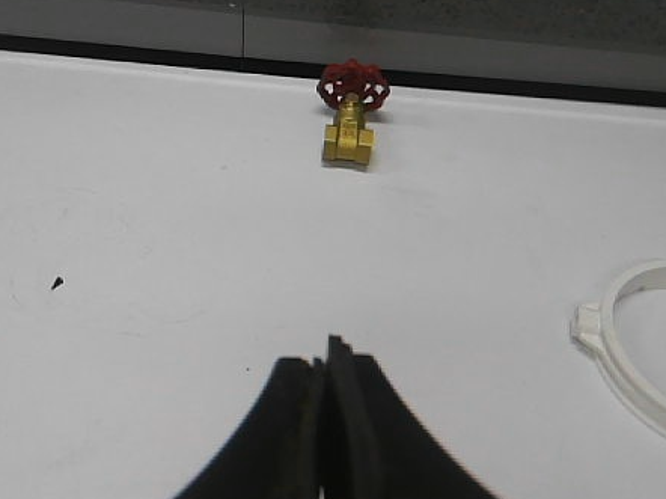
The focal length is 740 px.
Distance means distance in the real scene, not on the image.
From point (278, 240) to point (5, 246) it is 16 cm.
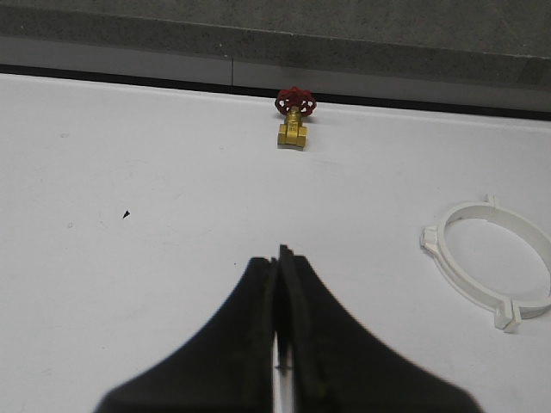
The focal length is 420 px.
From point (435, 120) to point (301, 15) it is 23 cm.
